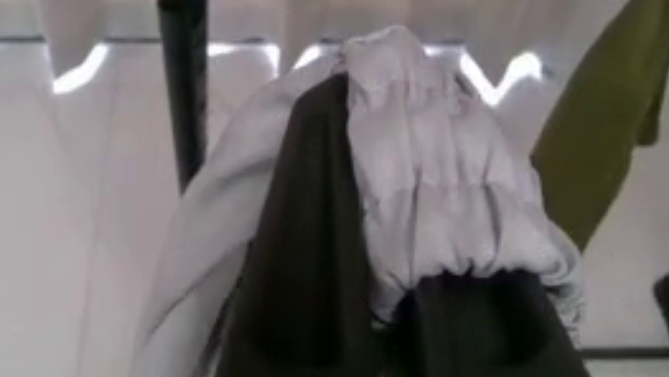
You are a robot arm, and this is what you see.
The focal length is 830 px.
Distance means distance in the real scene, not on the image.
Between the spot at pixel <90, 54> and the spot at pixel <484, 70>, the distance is 2.5 ft.
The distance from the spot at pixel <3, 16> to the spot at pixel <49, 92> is 0.5 ft.
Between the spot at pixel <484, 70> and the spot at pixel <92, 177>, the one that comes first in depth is the spot at pixel <92, 177>.
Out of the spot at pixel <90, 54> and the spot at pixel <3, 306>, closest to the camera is the spot at pixel <3, 306>.
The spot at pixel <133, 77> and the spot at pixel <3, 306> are 1.6 ft apart.
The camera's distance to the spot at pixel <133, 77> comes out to 4.9 ft.
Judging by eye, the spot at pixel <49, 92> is 4.8 ft from the camera.
